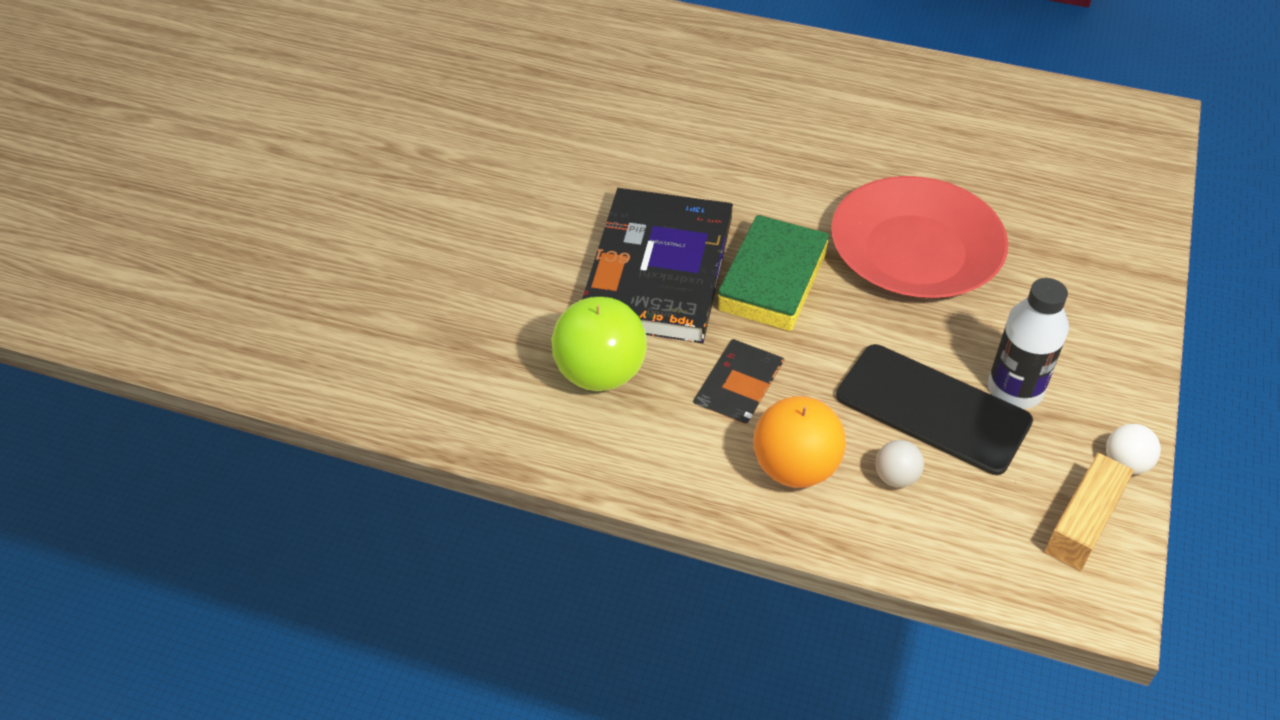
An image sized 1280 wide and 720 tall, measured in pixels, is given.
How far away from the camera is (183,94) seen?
4.707 feet

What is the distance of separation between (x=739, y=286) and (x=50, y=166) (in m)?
0.740

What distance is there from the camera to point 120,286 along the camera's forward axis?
48.88 inches

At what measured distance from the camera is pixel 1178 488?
1.862 metres

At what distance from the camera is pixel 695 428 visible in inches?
44.48

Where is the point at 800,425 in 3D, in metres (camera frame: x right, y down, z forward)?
(0.130, 0.053, 1.044)

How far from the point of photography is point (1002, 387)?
113.6cm

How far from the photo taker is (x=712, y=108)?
55.90 inches

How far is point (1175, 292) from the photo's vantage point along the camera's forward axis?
4.062 feet

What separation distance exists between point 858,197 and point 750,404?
27.9 centimetres

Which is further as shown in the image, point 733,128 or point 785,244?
point 733,128

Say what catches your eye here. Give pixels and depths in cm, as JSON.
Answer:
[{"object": "phone", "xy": [935, 408], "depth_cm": 113.4}, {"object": "ball", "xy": [899, 463], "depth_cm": 106.1}]

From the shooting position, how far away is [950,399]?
1141 millimetres

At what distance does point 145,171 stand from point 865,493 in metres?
0.816

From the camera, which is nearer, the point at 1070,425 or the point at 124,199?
the point at 1070,425

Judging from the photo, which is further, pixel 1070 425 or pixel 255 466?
pixel 255 466

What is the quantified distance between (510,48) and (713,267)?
0.436 metres

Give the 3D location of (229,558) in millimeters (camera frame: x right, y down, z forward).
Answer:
(-567, 274, 1783)
